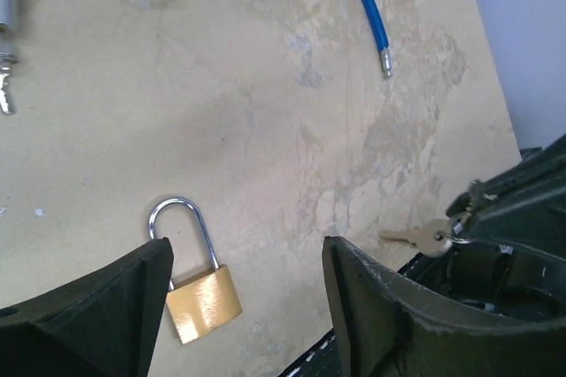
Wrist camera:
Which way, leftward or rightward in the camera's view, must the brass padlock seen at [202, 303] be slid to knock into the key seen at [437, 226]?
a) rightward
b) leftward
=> a
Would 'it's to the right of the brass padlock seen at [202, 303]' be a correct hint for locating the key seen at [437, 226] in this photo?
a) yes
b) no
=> a
